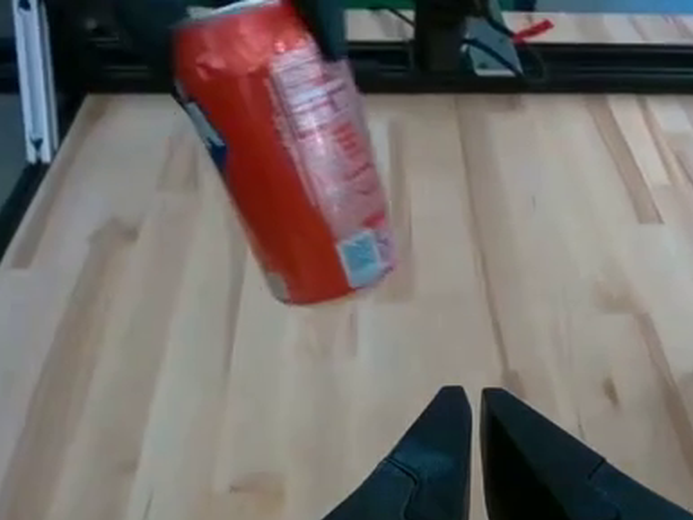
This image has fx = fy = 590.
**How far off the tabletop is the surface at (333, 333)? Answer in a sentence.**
Its height is 0 mm.

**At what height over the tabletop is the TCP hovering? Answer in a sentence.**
I'd estimate 243 mm.

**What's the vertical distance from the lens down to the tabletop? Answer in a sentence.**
The camera is at 340 mm.

